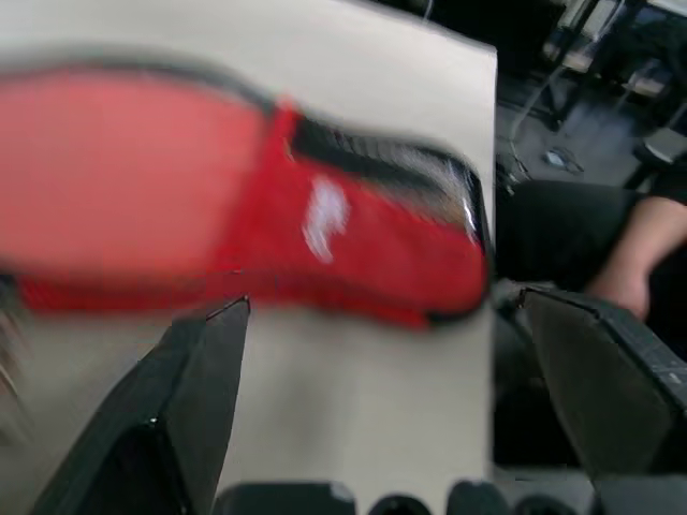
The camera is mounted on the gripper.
What is the distance between the camera and the surface at (441, 175)?
About 23.7 cm

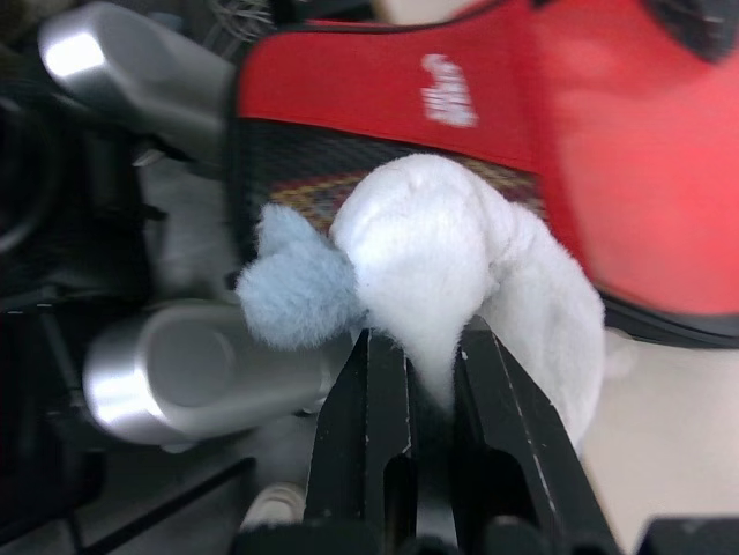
What is the distance between the camera and the surface at (492, 189)?
About 10.0 cm

